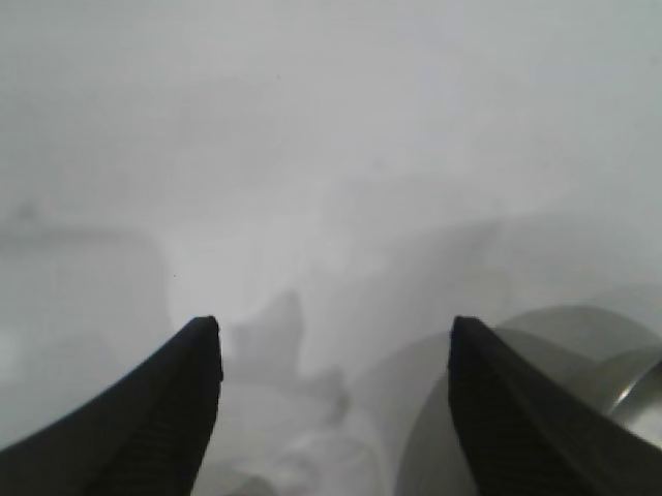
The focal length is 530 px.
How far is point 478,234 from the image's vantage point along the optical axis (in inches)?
11.52

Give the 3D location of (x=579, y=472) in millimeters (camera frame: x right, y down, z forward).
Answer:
(30, 29, 66)

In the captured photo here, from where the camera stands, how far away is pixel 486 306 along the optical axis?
28.6cm

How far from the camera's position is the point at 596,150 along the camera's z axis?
0.330 m

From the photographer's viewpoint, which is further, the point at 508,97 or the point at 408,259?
the point at 508,97

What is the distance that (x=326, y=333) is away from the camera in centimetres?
25.5

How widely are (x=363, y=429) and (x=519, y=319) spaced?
105 mm

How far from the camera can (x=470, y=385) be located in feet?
0.358

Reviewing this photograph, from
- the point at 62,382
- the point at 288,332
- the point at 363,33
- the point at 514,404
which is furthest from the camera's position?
the point at 363,33

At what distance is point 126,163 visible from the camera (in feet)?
0.789

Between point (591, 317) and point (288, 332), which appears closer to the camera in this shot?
point (288, 332)

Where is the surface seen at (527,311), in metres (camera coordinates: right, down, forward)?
(0.103, 0.042, 0.293)

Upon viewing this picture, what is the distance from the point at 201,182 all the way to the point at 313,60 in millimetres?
90

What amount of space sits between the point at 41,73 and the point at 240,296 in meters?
0.131

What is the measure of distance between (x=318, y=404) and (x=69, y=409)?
0.104 m

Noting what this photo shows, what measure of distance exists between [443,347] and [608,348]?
105 millimetres

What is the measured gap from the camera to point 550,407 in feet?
0.276

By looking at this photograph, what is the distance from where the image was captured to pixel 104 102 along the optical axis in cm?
24.3

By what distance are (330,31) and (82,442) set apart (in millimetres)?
257

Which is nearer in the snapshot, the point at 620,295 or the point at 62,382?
the point at 62,382

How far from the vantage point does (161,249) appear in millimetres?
238

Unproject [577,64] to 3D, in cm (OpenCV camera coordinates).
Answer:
(15.1, -10.7, 34.0)

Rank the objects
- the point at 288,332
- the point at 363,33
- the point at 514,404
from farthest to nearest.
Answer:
1. the point at 363,33
2. the point at 288,332
3. the point at 514,404
